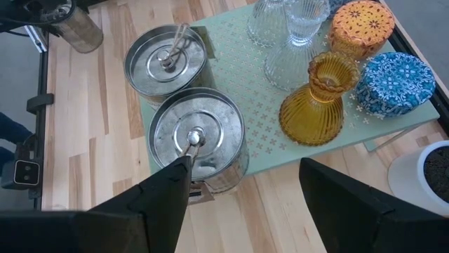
How far must the jaws travel forward to reach the level of the silver tin at <156, 81>?
Options: 16.3 cm | 10.4 cm
10.4 cm
What lateral offset do the fingertips have to make up to be aligned with the silver tin at <156, 81>?
Options: 7.0 cm right | 7.0 cm left
7.0 cm left
